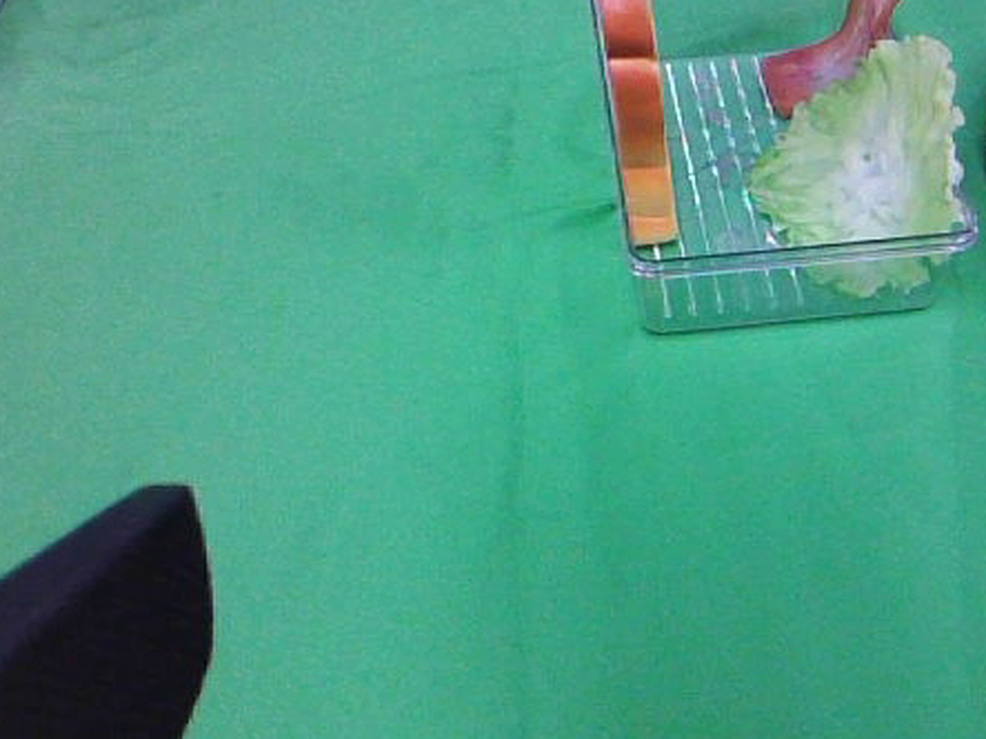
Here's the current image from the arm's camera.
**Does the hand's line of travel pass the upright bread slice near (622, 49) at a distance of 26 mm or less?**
Yes.

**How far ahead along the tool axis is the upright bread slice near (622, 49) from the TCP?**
Around 29.7 cm.

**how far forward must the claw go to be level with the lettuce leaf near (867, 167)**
Around 35.8 cm.

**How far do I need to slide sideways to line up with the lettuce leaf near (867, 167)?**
Right: 11.9 cm.

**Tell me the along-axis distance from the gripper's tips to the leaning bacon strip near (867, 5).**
Around 40.8 cm.

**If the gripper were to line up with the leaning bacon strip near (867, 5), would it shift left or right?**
Right.

